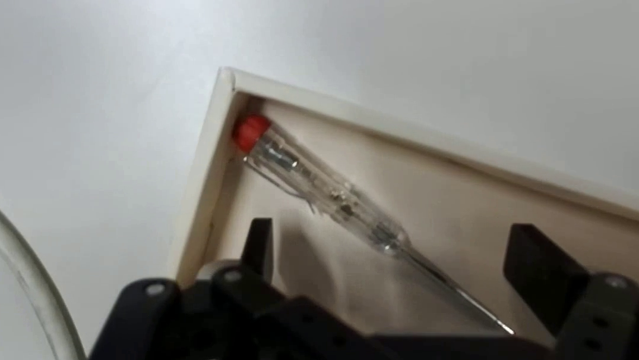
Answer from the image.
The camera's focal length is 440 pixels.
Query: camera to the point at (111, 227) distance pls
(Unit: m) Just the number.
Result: 0.185
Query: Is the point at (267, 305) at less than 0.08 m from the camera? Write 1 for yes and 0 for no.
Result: 0
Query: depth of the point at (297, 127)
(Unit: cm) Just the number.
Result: 17.4
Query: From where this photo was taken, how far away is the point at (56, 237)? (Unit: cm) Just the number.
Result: 18.7
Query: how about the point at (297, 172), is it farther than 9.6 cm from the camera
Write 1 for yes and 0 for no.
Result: 1
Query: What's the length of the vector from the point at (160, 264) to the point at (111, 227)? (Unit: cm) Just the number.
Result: 2.6
